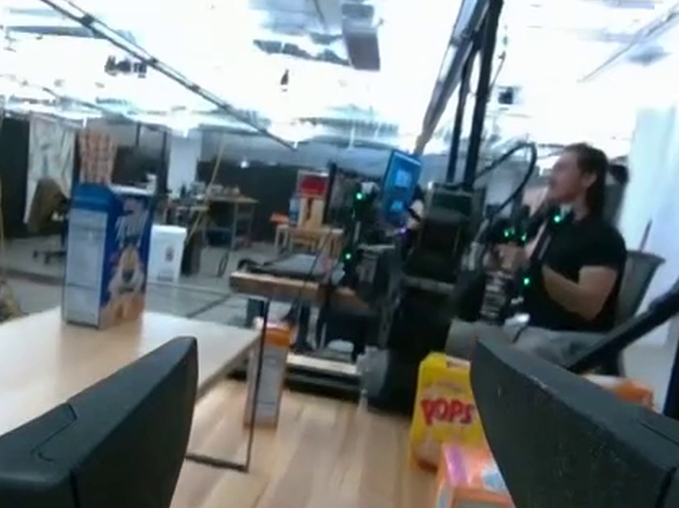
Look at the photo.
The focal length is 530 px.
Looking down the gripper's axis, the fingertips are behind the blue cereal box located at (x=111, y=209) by 34.0 centimetres.
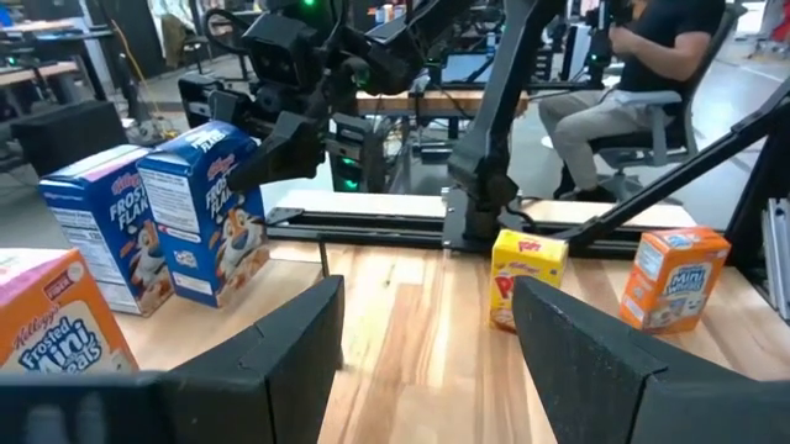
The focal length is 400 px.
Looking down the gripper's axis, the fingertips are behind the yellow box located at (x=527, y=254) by 29.4 centimetres.
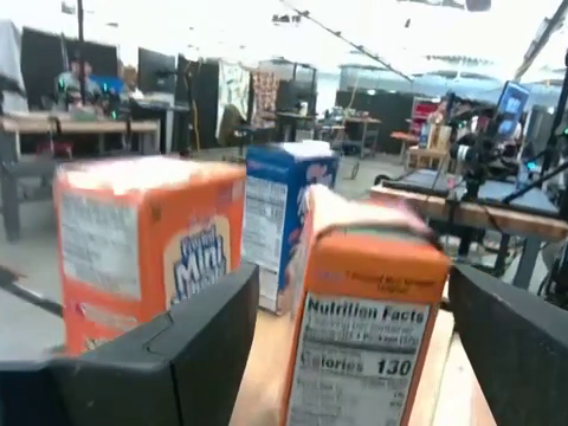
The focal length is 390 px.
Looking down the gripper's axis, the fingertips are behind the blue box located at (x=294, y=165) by 16.2 centimetres.
